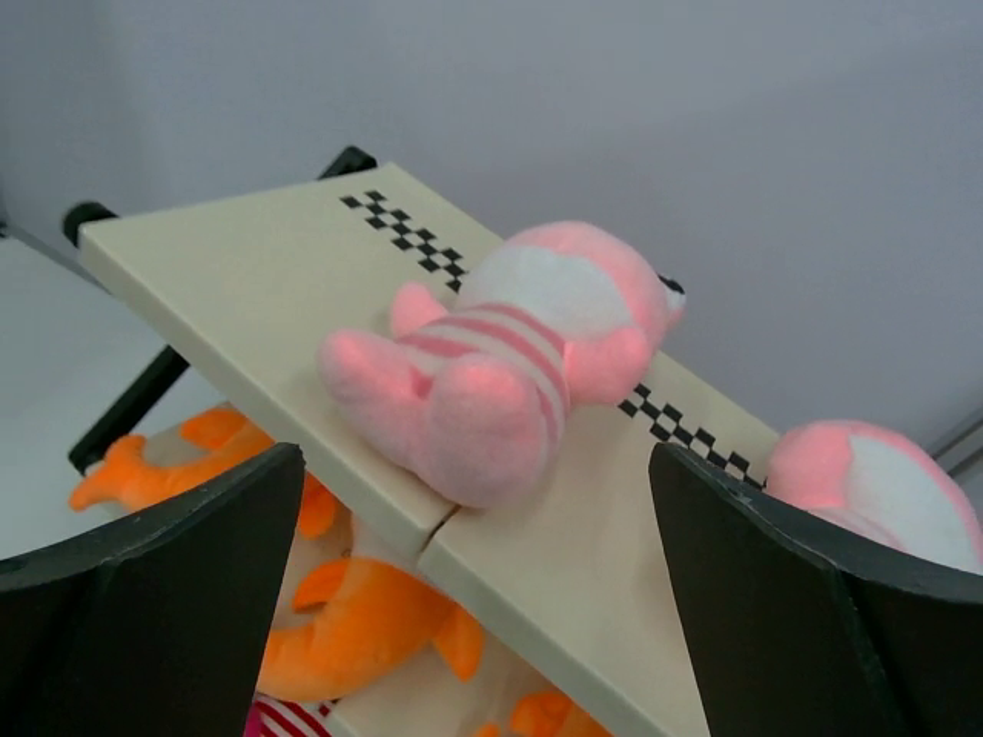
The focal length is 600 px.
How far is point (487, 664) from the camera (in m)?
0.425
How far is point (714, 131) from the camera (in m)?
0.508
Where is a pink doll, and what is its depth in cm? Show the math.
Location: (558, 323)
Endpoints: (385, 456), (610, 235)
Size in pixels = √((610 − 385)² + (456 − 235)²) = 315 px
Real size ≈ 14.4 cm
Depth = focal length × real size ÷ size in pixels = 600 × 14.4 ÷ 315 = 27.4 cm
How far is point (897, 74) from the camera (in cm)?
44.5
